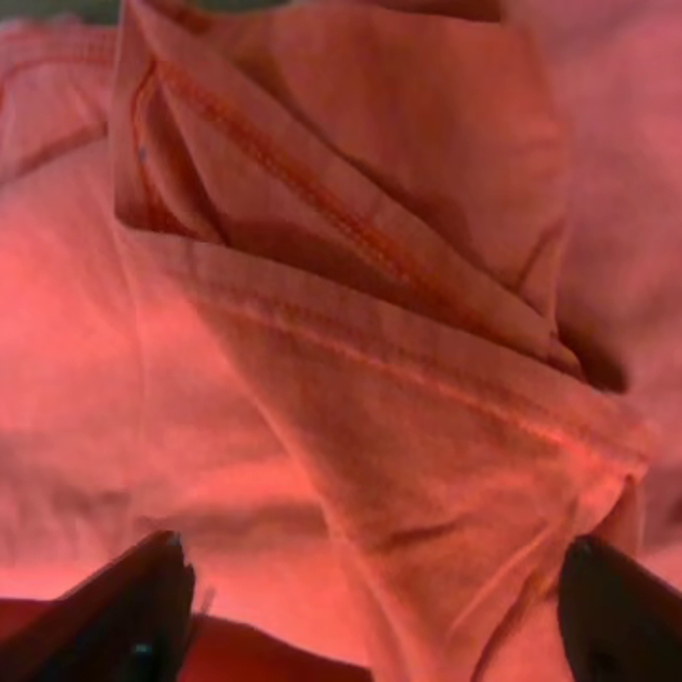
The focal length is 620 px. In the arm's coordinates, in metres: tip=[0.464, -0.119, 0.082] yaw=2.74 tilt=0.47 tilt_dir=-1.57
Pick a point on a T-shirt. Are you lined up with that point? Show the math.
T-shirt: at (72, 290)
Going straight down, the gripper lands at: (432, 460)
Error right in the picture ≈ -0.113 m
Error up in the picture ≈ 0.049 m
Picture right, in the arm's axes = (cos(yaw), sin(yaw)) = (cos(2.74), sin(2.74)) = (-0.920, 0.391)
Picture up, in the arm's axes = (-sin(yaw), cos(yaw)) = (-0.391, -0.920)
Move = error right · picture right + error up · picture up = -0.113 · (-0.920, 0.391) + 0.049 · (-0.391, -0.920) = (0.085, -0.089) m
Target = tip + move = (0.464, -0.119) + (0.085, -0.089) = (0.549, -0.208) m
Distance to move = √(0.085² + (-0.089)²) = 0.123 m
Lined up (within 0.02 m)? 0.123 ≥ 0.02, so no
